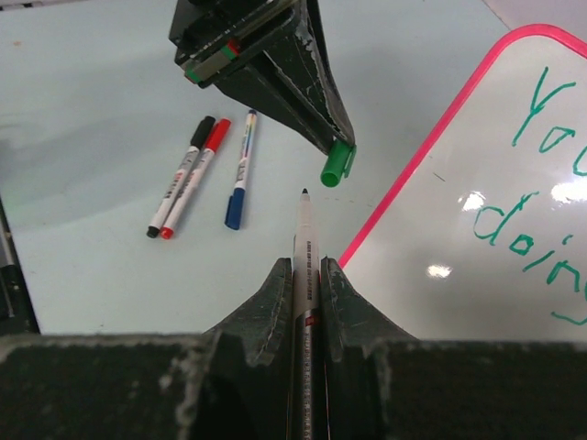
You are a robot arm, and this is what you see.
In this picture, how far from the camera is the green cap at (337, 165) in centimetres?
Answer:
21.9
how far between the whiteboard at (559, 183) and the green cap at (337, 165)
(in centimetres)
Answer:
13.0
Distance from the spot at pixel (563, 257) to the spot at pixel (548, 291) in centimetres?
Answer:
2.3
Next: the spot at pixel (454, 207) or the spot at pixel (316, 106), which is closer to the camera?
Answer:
spot at pixel (316, 106)
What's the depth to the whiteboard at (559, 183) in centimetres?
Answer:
22.0
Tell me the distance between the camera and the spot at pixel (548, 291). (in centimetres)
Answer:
23.4
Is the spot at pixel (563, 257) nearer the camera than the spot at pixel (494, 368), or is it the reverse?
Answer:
spot at pixel (494, 368)
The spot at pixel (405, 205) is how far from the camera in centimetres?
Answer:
24.9
